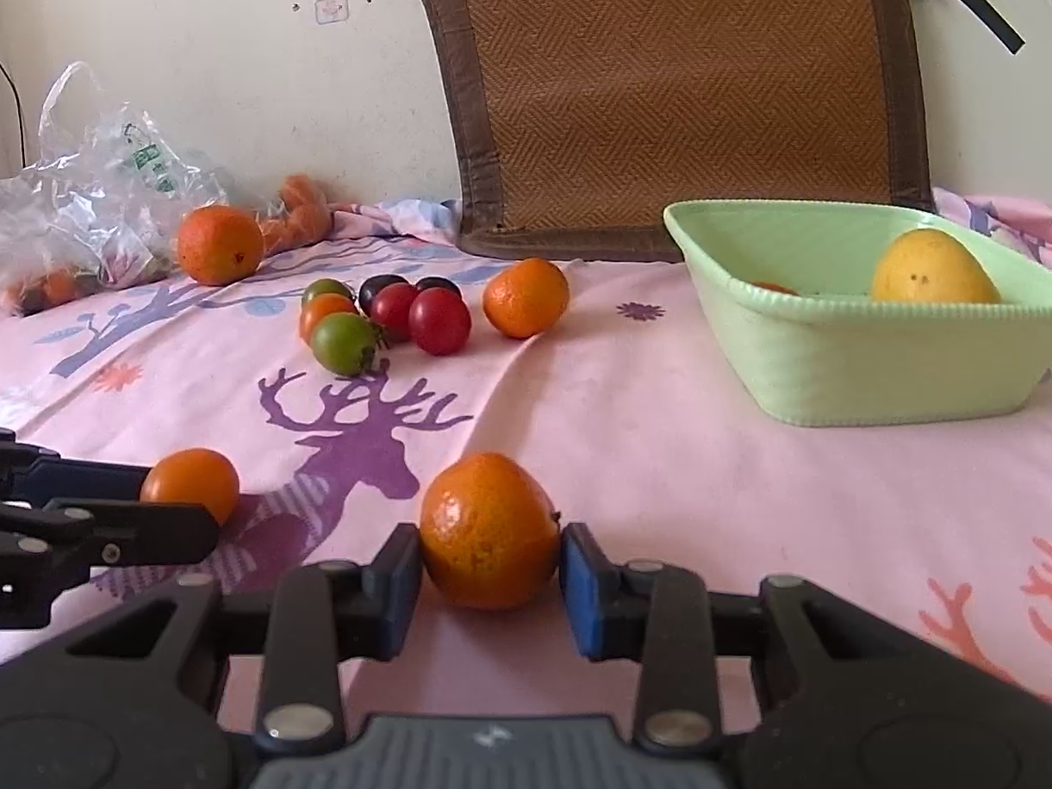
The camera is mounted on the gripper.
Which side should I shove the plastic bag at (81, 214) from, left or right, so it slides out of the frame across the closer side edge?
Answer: Right.
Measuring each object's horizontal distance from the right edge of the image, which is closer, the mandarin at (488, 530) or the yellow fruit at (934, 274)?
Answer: The yellow fruit.
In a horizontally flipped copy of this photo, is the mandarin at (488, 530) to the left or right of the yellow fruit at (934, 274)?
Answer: Right.
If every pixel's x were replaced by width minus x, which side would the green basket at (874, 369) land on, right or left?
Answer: Left.
